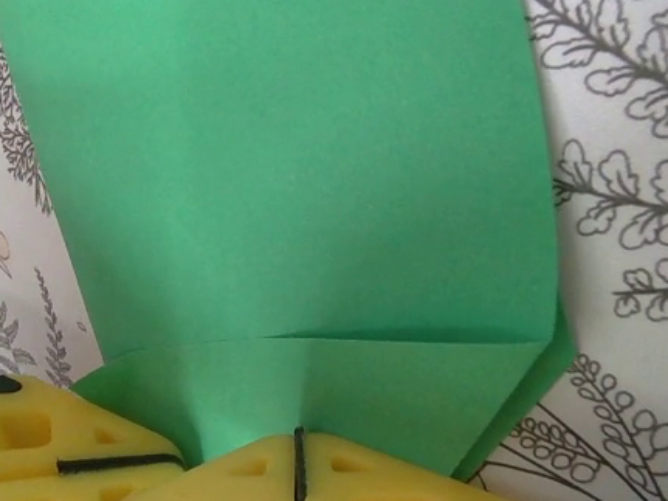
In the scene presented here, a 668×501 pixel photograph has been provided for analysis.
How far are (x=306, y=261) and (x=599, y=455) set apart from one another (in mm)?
42

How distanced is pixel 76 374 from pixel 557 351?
0.350 ft

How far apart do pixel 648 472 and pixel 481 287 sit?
0.99 inches

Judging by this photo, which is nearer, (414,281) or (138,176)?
(414,281)

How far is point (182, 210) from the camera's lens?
9.6cm

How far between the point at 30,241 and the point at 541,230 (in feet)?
0.365

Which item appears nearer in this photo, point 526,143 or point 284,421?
point 526,143

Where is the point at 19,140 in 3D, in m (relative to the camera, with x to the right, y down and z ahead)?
(-0.067, -0.023, 0.123)

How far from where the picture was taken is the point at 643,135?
0.057m

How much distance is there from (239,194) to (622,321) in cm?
5.2

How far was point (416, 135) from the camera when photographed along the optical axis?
6.9 cm

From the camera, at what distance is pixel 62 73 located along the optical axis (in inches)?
4.12

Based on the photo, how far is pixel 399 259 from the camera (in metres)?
0.076

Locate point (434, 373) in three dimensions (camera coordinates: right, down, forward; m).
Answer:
(0.012, 0.015, 0.076)

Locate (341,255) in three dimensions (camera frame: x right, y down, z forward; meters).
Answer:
(0.001, 0.001, 0.081)

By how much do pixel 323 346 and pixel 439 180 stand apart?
0.099 ft

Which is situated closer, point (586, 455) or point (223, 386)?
point (586, 455)

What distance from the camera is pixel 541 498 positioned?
0.242 feet

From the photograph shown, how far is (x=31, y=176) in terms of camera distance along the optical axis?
0.404 ft

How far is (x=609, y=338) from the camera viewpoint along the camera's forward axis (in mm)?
64

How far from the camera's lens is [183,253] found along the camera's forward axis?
9.9 centimetres
